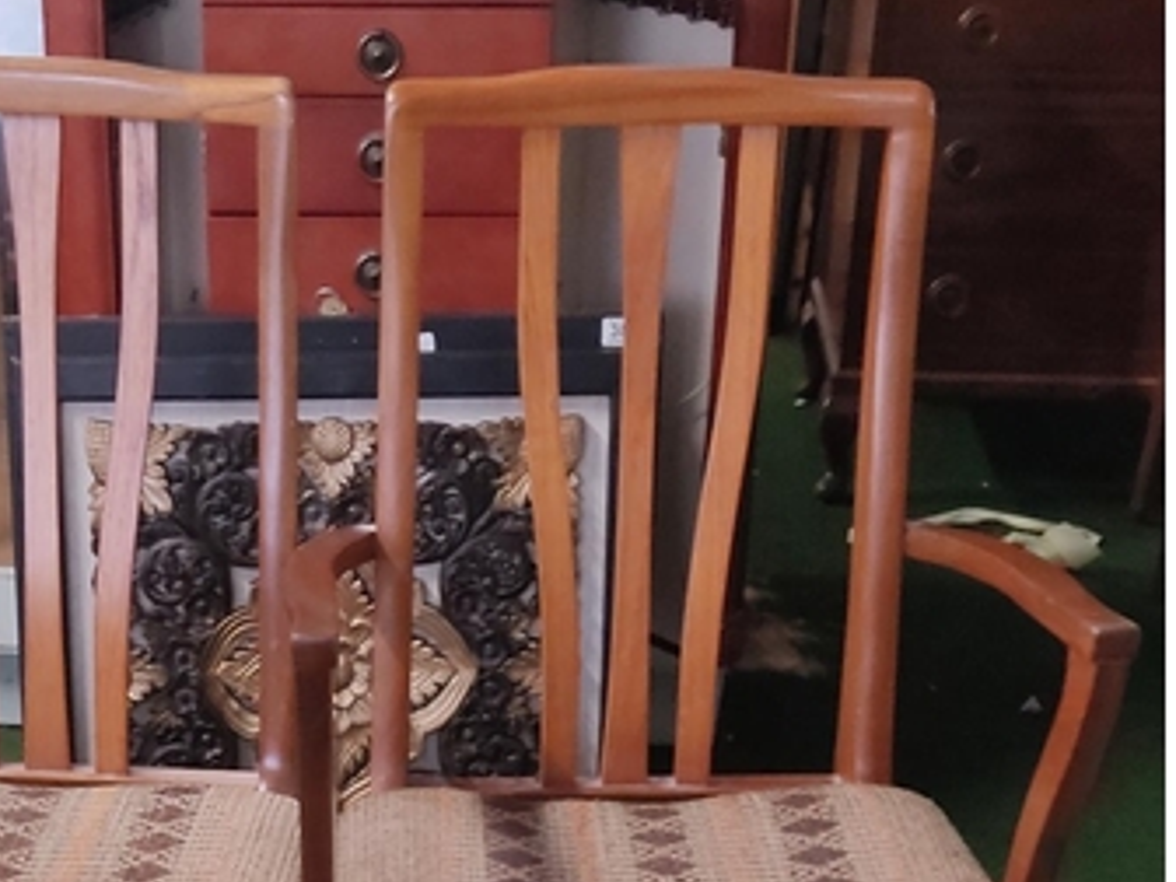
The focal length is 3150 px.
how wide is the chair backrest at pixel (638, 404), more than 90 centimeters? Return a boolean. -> False
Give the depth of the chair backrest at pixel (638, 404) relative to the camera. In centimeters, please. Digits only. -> 229.8
